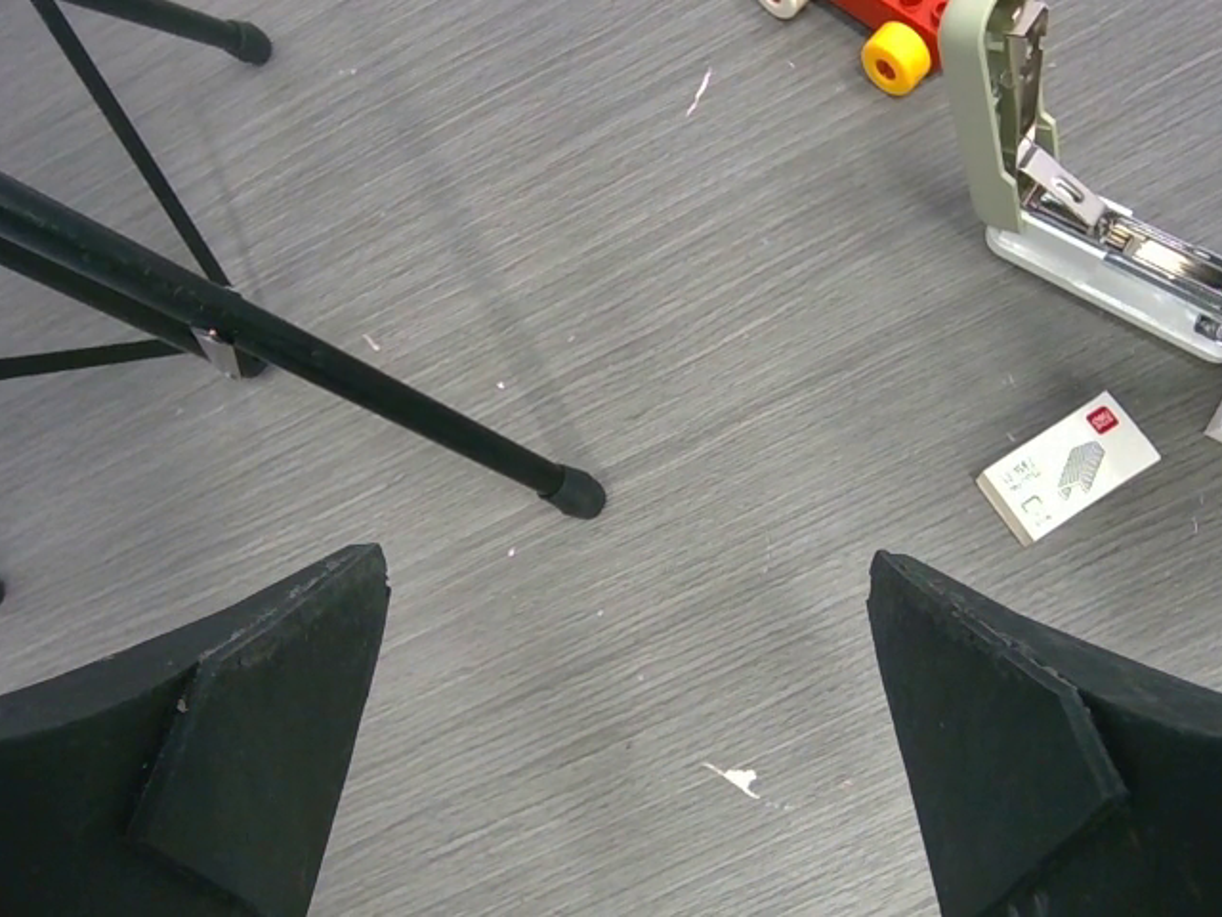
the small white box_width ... 3 cm
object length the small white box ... 6 cm
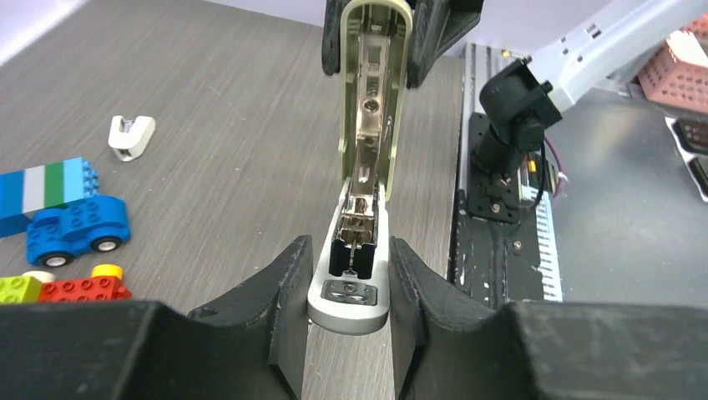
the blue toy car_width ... 5 cm
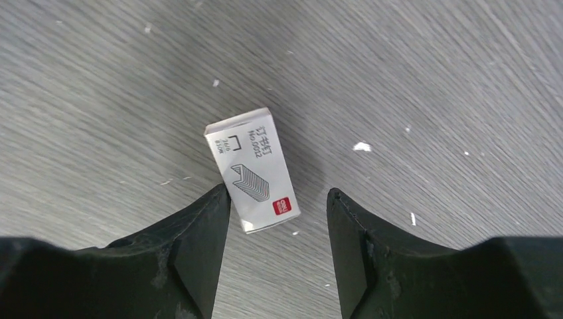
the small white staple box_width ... 3 cm
